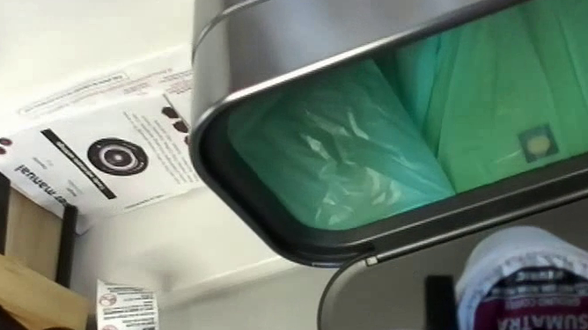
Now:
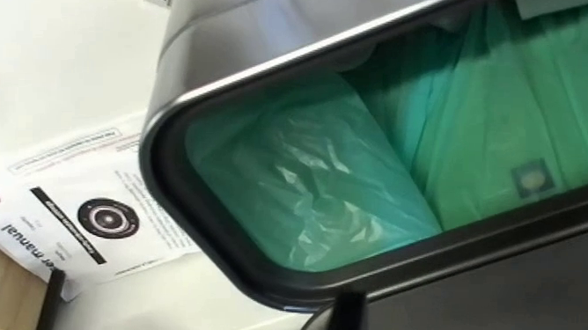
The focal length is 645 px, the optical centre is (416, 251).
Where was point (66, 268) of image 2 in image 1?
[78, 204]
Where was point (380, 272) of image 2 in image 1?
[399, 231]
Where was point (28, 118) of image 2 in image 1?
[35, 62]
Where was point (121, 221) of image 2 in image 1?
[130, 159]
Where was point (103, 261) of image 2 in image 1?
[113, 196]
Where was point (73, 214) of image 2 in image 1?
[83, 153]
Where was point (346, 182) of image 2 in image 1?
[366, 148]
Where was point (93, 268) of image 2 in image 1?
[104, 203]
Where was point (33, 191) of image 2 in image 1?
[43, 133]
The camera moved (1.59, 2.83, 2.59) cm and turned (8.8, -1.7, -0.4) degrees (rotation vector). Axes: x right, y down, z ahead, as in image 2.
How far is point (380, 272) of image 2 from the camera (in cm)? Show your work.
Match in image 1: (399, 231)
Lens distortion: small
Corrected for the turn = (399, 231) rotated by (-8.8, 1.7, 0.4) degrees = (418, 330)
Parallax in y = 330 - 272 = 58 px
Pixels from centre = 330 - 251 = 79 px
Depth = (focal length * move down - pixels from centre * move ahead) / parallax = (645 * 2.83 - 79 * 2.59) / 58 = (1825.35 - 204.61) / 58 = 1620.74 / 58 = 27.9 cm
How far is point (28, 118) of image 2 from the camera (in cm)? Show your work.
Match in image 1: (35, 62)
Lens distortion: small
Corrected for the turn = (35, 62) rotated by (-8.8, 1.7, 0.4) degrees = (73, 165)
Parallax in y = 165 - 118 = 47 px
Pixels from centre = 165 - 251 = -86 px
Depth = (focal length * move down - pixels from centre * move ahead) / parallax = (645 * 2.83 - (-86) * 2.59) / 47 = (1825.35 - (-222.74)) / 47 = 2048.09 / 47 = 43.6 cm
